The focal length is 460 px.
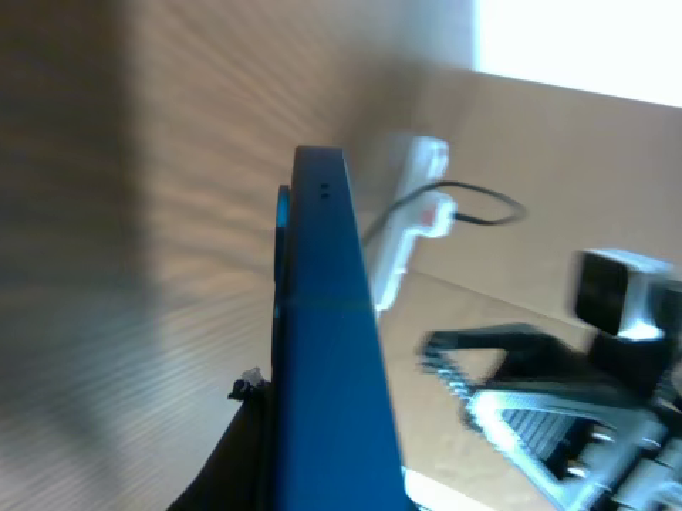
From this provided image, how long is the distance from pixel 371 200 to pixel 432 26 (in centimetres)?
16.5

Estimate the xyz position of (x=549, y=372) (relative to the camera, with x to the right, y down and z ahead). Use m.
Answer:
(0.120, 0.068, 0.277)

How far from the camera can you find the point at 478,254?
919mm

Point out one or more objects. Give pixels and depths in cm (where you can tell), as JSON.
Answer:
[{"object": "bench", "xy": [16, 286], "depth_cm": 10.1}, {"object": "phone", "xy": [334, 356]}, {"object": "blurred white oblong socket strip", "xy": [411, 213], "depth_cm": 52.2}]

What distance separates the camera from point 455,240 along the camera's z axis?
933 mm

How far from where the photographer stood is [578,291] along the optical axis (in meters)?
0.27

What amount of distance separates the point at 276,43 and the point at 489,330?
0.20 meters

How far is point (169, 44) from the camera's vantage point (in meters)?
0.12

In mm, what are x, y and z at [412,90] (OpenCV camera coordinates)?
(65, -151, 428)

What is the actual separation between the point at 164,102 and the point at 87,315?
65mm

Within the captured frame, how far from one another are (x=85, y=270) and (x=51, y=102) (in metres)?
0.05

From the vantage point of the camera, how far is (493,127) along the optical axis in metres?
0.90

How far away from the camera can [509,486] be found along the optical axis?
2.972 ft

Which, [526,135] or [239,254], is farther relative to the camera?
[526,135]

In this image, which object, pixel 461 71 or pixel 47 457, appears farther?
pixel 461 71

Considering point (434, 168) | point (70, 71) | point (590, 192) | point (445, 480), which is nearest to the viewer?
point (70, 71)

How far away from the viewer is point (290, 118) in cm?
21.0

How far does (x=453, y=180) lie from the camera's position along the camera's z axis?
927mm
